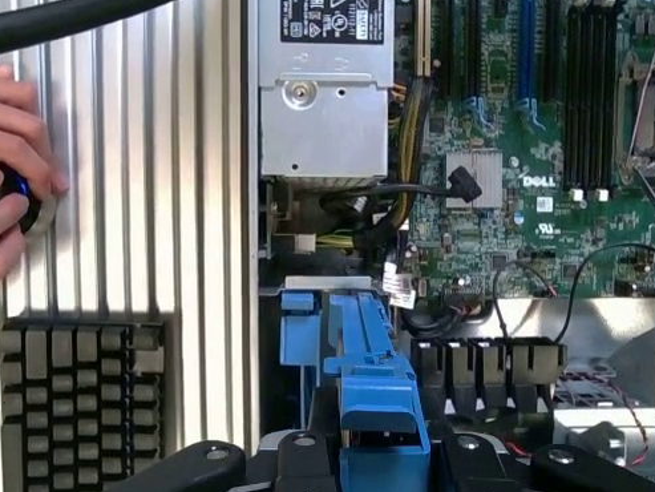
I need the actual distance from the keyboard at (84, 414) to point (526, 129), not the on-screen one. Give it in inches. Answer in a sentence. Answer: Between the keyboard at (84, 414) and point (526, 129), the distance is 16.2 inches.
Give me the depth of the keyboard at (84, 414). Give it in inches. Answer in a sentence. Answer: The picture puts the keyboard at (84, 414) at a depth of 15.8 inches.
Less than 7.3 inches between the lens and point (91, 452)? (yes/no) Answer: no
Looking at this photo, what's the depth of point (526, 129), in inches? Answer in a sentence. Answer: In camera coordinates, point (526, 129) has a depth of 16.3 inches.
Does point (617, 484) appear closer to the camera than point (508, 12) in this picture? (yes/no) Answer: yes
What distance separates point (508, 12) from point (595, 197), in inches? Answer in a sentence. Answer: The 3D distance between point (508, 12) and point (595, 197) comes to 6.2 inches.
